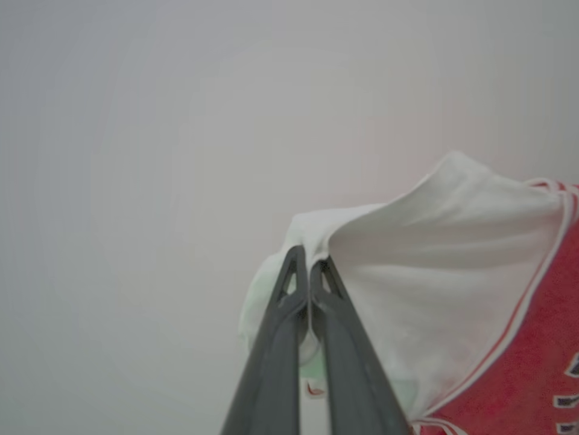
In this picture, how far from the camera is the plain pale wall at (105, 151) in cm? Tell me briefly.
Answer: About 34.8 centimetres from the camera.
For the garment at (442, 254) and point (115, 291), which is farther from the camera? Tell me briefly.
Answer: Point (115, 291) is further away.
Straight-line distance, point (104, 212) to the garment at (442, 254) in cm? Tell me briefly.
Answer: Straight line: 36.4 centimetres.
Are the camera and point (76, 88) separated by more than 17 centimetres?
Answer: Yes
